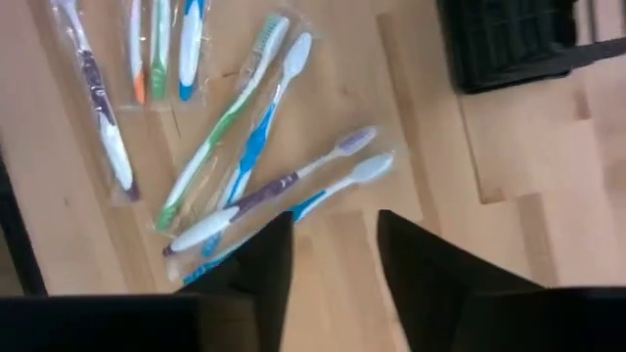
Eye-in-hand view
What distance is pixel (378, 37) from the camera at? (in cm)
It's roughly 23.6 cm from the lens.

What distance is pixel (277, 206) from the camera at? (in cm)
It's roughly 25.3 cm from the lens.

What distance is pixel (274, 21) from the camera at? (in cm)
It's roughly 23.6 cm from the lens.

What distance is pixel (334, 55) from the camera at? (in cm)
It's roughly 24.1 cm from the lens.

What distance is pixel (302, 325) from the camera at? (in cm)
It's roughly 26.6 cm from the lens.

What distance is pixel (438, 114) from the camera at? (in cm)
It's roughly 24.0 cm from the lens.

